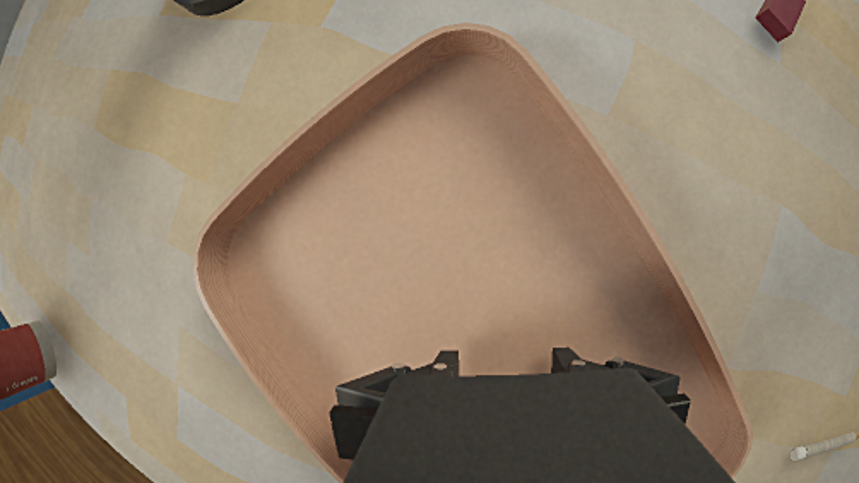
Is the block at pixel (781, 11) higher or lower than the gripper's aim point in the wrist camera, and by what distance? Roughly is fine. Reply in plain English.
=> In the wrist view, the vertical jog that puts the tool tip in line with the block at pixel (781, 11) is 186 millimeters up.
How far must I push the gripper forward so the fingertips line up with the spot at (402, 223)? Roughly is fine. Reply in plain English.
=> The along-axis distance from the fingertips to the spot at (402, 223) works out to 10 millimeters.
how much do i slide the jaws over and up or down so they're lined up on the tray at pixel (449, 245)
Roughly is fine. Reply in plain English.
=> Pointing the fingers straight at the tray at pixel (449, 245) calls for a shift of 23 millimeters left and 52 millimeters up.
Would the gripper have to move left or right to meet the pen at pixel (823, 446)? Reply in plain English.
=> Compared with the jaws, the pen at pixel (823, 446) is off to the right.
If I want the fingers aimed exactly at the spot at (271, 327), how do I shift them without going forward? Roughly is fine. Reply in plain English.
=> To center the spot at (271, 327) on the tool axis, the gripper moves 111 millimeters left and 13 millimeters up.
the 3d offset from hand to the spot at (230, 449) in hand frame
Roughly is fine. Reply in plain English.
=> Reaching the spot at (230, 449) means the fingers travel 161 millimeters left, 71 millimeters down and 8 millimeters forward.
How far ahead, along the approach direction, is the tray at pixel (449, 245) from the gripper fingers? Roughly is fine. Reply in plain English.
=> Moving straight along its axis, the tool tip reaches the level of the tray at pixel (449, 245) after 10 millimeters.
How far past the fingertips, in the pointing direction, is the spot at (271, 327)? Roughly is fine. Reply in plain English.
=> The fingertips would draw even with the spot at (271, 327) after a forward move of 9 millimeters.
